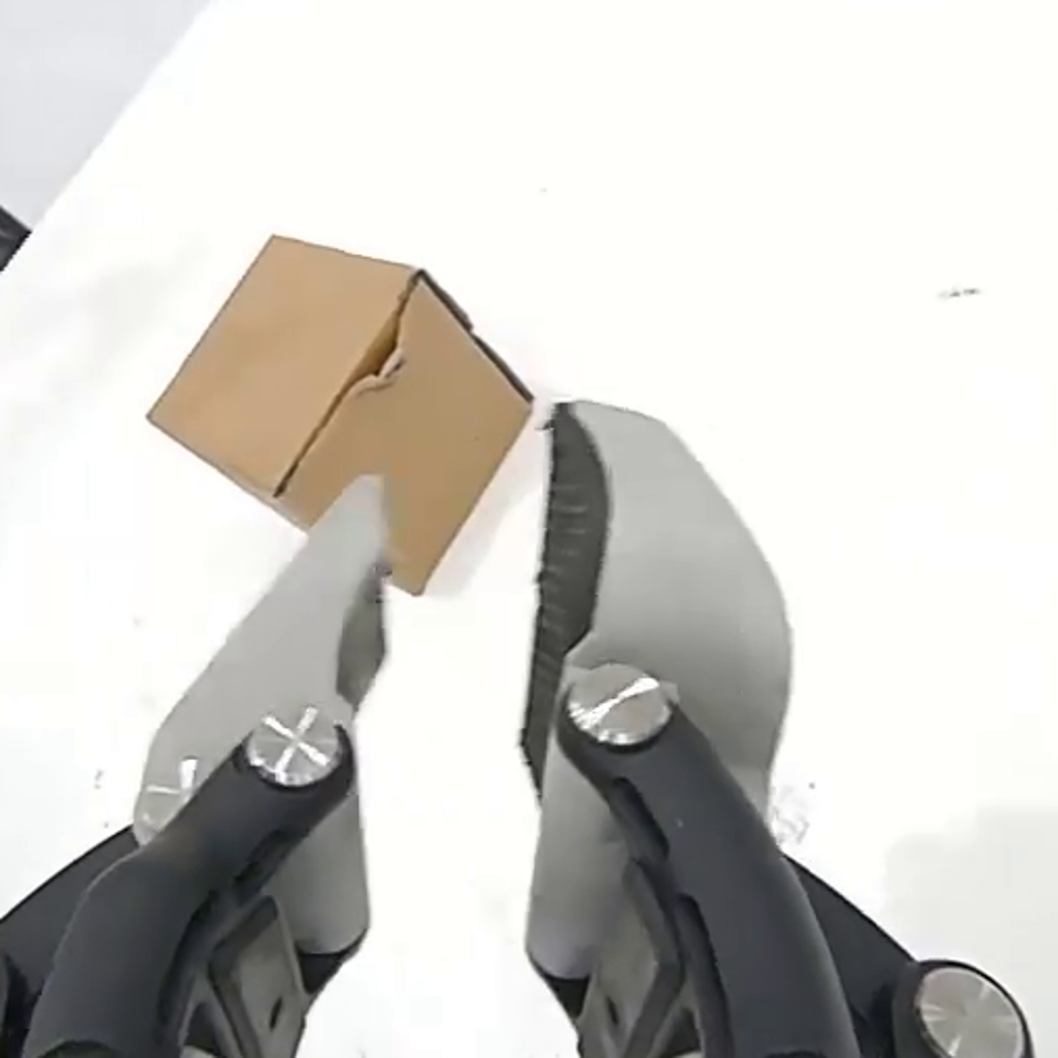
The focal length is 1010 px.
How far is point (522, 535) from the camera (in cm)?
34.8
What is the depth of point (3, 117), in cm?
265.8
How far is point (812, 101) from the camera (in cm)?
36.2
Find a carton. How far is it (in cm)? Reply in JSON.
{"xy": [343, 391], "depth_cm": 30.6}
